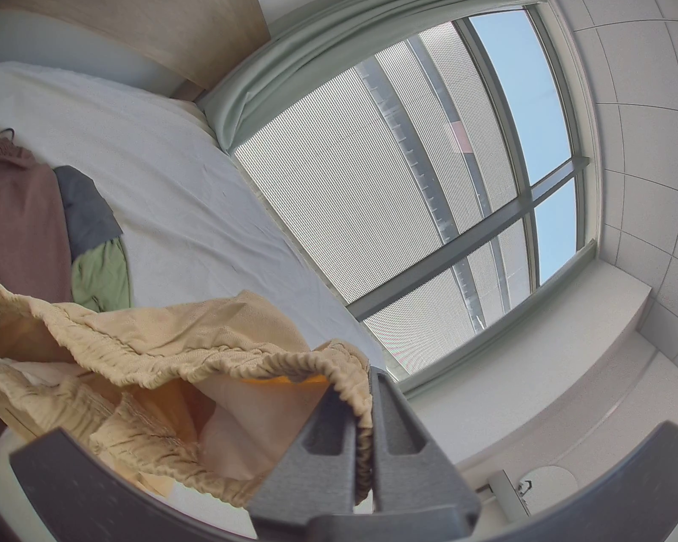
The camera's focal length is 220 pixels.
(1) Tell me: the spot at pixel [473, 363] or the spot at pixel [531, 101], which is nearer the camera?
(A) the spot at pixel [531, 101]
(B) the spot at pixel [473, 363]
Solution: (A)
(2) What's the depth of the spot at pixel [489, 311] in this frame?
(A) 5.8 feet
(B) 3.1 feet
Solution: (A)
(3) Which is further into the scene, the spot at pixel [435, 255] or the spot at pixel [301, 130]?
(A) the spot at pixel [435, 255]
(B) the spot at pixel [301, 130]
Solution: (A)
(4) Please compute the straight-line distance between the spot at pixel [435, 255] and the spot at pixel [302, 275].
(A) 3.2 feet
(B) 4.7 feet
Solution: (A)
(5) Taking 3 feet as the threshold, is the spot at pixel [472, 313] beyond it from the camera?
(A) Yes
(B) No
Solution: (A)
(6) Tell me the distance from the viewpoint to the spot at pixel [302, 275].
(A) 3.5 feet
(B) 7.3 feet
Solution: (A)
